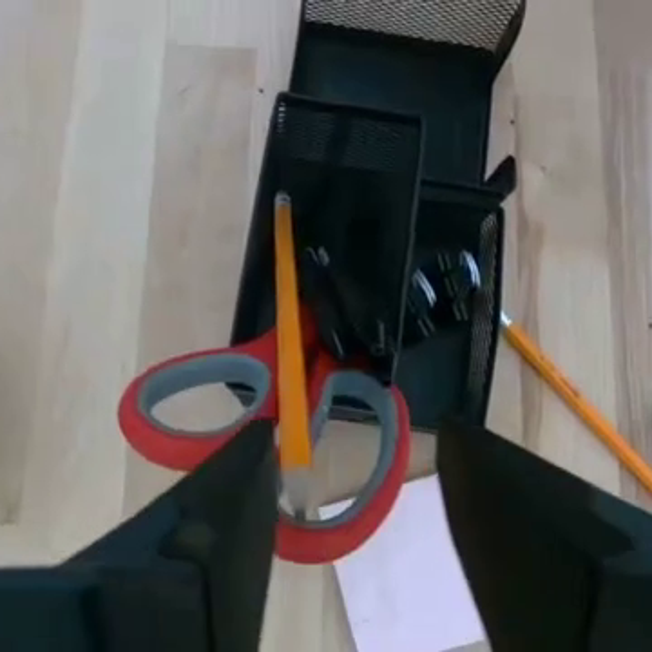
Assuming the fingertips can cover 540 millimeters in a straight line, is the orange pencil at column 616, row 444 too far for them to reach? Return JSON.
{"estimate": false}
If the orange pencil at column 616, row 444 stays put, which way does the red-handled scissors at column 316, row 542 go to reach it, right or left? Return JSON.
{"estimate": "right"}
quick depth q: does the red-handled scissors at column 316, row 542 need to go farther from the cam or closer to the cam to get to the orange pencil at column 616, row 444? Return JSON.
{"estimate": "farther"}
